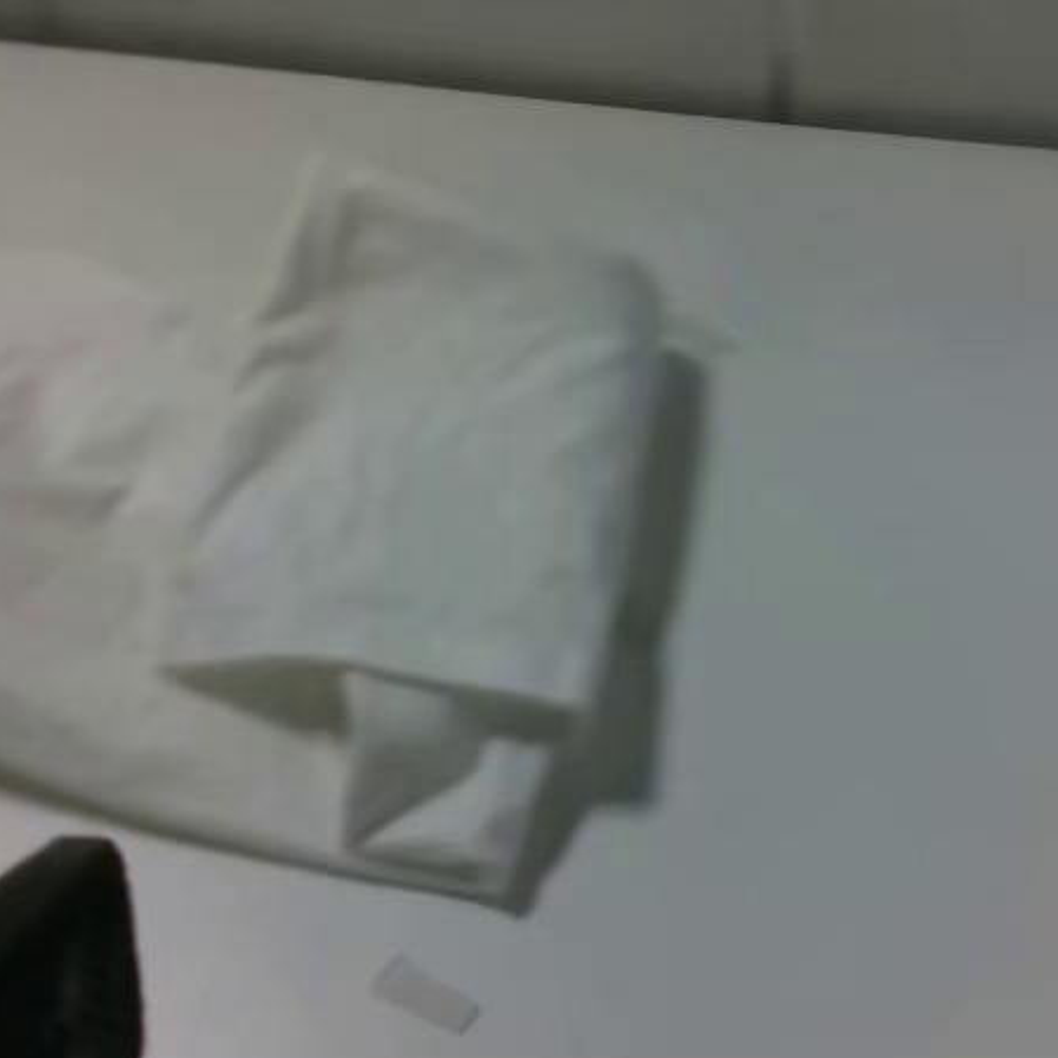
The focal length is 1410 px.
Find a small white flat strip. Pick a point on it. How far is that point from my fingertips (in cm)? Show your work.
Where the fingertips would meet: pixel (679, 939), depth ≈ 12.0 cm
Small white flat strip: pixel (422, 997), depth ≈ 35.5 cm
Forward = object depth − fingertip depth = 35.5 − 12.0 = 23.5 cm
Right of the fingertips ≈ -5.5 cm
Down from the fingertips ≈ 7.4 cm
Distance = √(forward² + right² + down²) = √(23.5² + (-5.5)² + 7.4²) = 25.2 cm
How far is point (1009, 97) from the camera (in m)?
0.63
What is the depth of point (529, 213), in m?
0.58
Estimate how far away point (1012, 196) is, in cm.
58.1
